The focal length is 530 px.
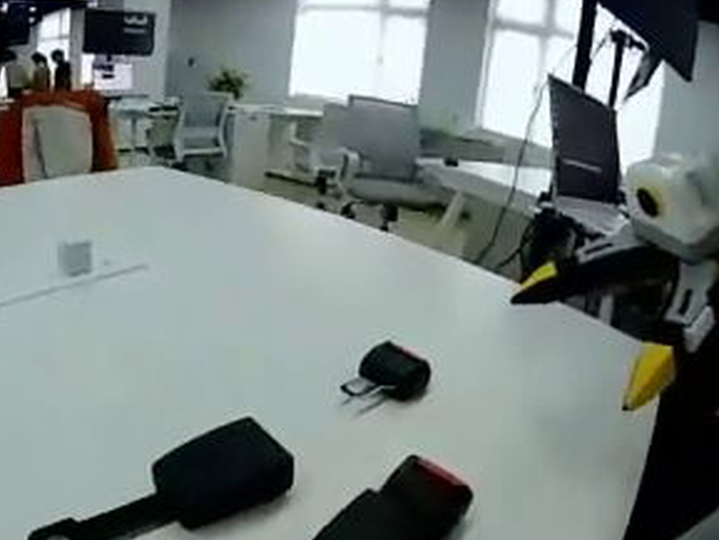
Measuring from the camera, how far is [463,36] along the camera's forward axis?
4463mm

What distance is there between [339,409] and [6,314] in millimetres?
329

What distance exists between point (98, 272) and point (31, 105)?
1529 mm

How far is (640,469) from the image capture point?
405 millimetres

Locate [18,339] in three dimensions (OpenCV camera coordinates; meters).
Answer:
(-0.295, 0.053, 0.389)

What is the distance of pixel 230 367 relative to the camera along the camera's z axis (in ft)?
1.380

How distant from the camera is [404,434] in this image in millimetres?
383

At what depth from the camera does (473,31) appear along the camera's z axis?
14.446 feet

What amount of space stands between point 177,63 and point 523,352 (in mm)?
6597

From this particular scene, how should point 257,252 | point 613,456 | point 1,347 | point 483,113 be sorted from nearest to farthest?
1. point 1,347
2. point 613,456
3. point 257,252
4. point 483,113

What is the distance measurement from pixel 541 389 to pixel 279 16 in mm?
5733

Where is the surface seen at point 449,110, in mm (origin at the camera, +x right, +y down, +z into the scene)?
(857, -1447, 4638)

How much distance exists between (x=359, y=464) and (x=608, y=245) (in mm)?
267

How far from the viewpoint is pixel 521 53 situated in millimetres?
4341

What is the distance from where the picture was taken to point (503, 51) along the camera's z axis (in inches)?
173.88

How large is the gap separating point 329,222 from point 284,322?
0.433 metres

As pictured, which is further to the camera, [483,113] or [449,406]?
[483,113]

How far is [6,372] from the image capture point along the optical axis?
0.340 metres

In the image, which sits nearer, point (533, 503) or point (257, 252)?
point (533, 503)

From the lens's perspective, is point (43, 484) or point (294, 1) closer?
point (43, 484)

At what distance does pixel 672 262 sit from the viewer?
0.376m

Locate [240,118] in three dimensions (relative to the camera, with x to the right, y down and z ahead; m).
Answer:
(-0.807, -1.114, 3.655)

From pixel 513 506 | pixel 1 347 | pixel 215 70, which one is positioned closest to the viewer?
pixel 513 506
